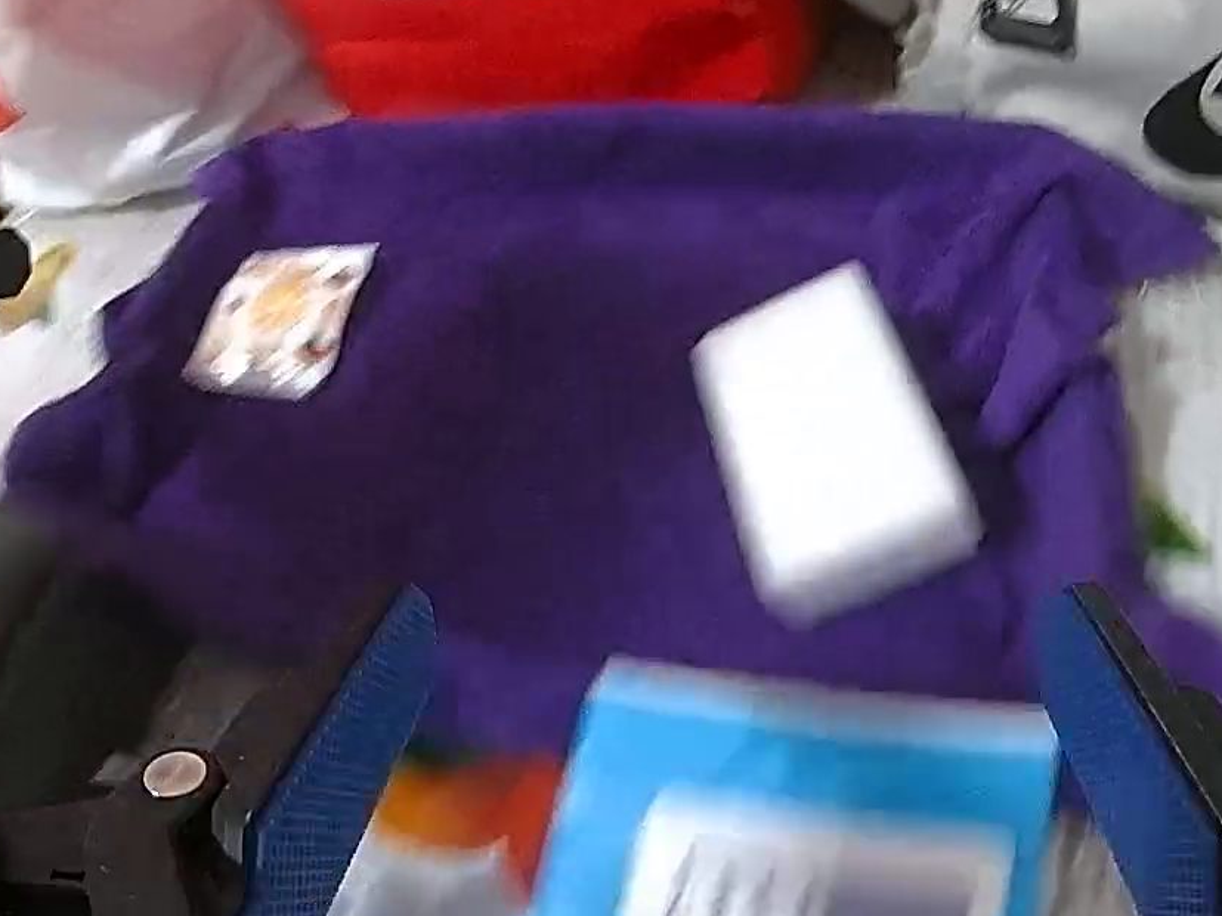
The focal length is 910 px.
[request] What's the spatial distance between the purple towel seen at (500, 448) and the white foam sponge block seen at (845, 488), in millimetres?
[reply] Roughly 117 millimetres.
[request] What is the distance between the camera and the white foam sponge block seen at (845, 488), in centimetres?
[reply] Somewhere near 21 centimetres.
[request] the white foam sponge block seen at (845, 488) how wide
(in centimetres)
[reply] I'd estimate 5 centimetres.
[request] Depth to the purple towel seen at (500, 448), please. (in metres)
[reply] It's roughly 0.27 metres from the lens.
